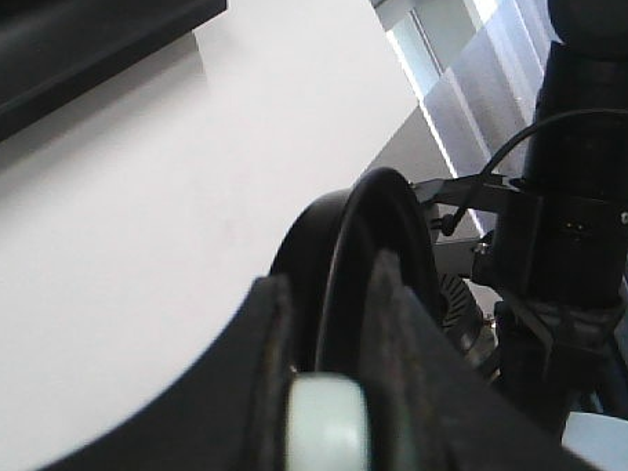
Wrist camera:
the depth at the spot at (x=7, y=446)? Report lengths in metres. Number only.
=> 0.588
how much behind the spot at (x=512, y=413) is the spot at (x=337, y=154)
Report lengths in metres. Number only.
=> 0.899
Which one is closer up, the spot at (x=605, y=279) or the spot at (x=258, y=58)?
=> spot at (x=605, y=279)
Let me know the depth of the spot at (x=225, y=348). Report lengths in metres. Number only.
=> 0.098
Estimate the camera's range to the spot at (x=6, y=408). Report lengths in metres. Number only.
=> 0.589
